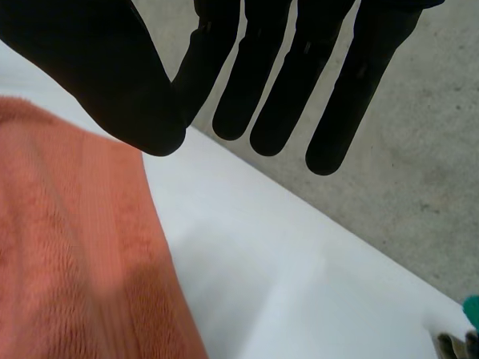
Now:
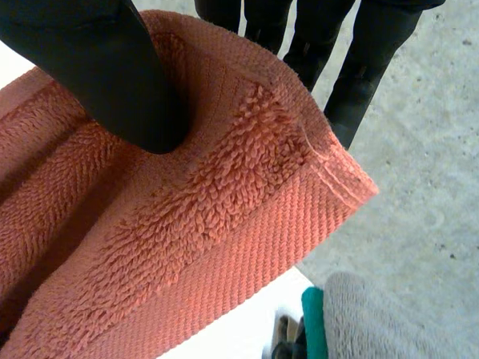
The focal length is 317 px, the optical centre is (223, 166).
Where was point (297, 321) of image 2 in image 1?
[463, 340]
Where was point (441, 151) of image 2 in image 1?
out of view
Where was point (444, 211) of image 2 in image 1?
out of view
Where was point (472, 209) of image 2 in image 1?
out of view
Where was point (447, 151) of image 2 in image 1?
out of view
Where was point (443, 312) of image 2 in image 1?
out of view
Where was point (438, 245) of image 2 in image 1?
out of view
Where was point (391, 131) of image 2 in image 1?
out of view
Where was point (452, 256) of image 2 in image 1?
out of view
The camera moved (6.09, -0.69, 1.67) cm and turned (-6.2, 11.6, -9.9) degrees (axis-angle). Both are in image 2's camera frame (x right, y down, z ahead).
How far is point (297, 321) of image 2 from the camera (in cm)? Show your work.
In image 1: (463, 340)
Lens distortion: small
Without the rotation = (463, 340) rotated by (6.2, -11.6, 9.9) degrees = (341, 309)
Shift in x = 341 − 297 = 44 px
Pixels from centre = 341 − 223 = 118 px
Depth = (focal length × move right − pixels from centre × move ahead) ÷ shift = (317 × 6.09 − 118 × 1.67) ÷ 44 = (1930.53 − 197.06) ÷ 44 = 1733.47 ÷ 44 = 39.4 cm
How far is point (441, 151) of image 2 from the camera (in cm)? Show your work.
In image 1: out of view, so can't triangulate
Depth ≈ 49.4 cm
